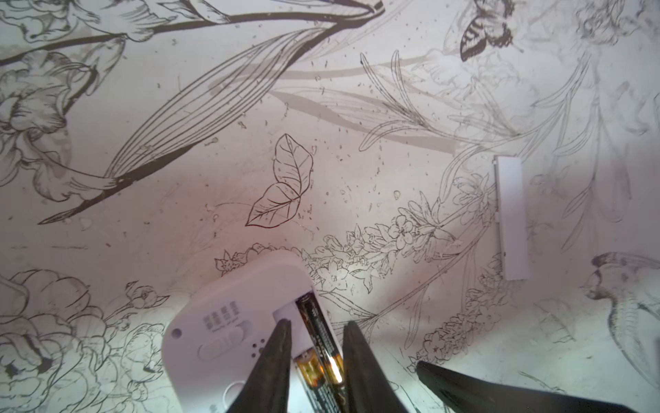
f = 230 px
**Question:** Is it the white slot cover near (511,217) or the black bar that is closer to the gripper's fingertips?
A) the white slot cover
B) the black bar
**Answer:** B

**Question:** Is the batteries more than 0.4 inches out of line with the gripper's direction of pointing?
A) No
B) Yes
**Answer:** B

